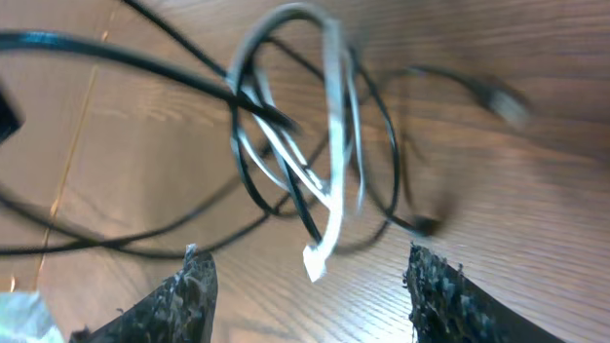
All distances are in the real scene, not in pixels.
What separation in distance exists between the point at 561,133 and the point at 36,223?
1.004 m

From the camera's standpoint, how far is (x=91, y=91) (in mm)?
780

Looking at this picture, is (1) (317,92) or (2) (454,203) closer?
(2) (454,203)

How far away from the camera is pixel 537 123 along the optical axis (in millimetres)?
194

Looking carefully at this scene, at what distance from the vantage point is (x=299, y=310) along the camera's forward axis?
27.8cm

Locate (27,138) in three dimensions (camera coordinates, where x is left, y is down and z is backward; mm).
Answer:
(647, -76, -728)

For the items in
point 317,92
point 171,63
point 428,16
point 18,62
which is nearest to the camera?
point 428,16

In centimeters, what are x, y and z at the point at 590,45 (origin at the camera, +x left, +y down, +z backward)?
(-16.9, -7.5, -18.5)

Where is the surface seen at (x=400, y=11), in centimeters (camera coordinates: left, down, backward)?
(-8.2, -13.8, -27.1)

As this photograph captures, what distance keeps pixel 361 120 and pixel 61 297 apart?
2.387 feet

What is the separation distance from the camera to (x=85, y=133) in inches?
29.47

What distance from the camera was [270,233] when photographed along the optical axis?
317 millimetres

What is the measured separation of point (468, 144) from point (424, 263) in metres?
0.157

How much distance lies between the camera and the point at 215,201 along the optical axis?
381 millimetres

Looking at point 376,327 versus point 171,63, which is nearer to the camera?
point 376,327

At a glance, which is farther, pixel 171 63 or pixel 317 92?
pixel 171 63

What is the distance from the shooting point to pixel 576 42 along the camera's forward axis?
0.623 ft

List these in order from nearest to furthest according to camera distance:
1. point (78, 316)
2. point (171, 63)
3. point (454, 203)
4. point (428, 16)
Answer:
1. point (454, 203)
2. point (428, 16)
3. point (171, 63)
4. point (78, 316)

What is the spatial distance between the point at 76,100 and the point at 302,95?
737mm

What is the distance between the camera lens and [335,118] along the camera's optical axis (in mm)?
293

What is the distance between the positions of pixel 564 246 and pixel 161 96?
549 millimetres

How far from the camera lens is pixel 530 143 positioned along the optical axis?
195 millimetres

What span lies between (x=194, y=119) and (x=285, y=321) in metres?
0.299
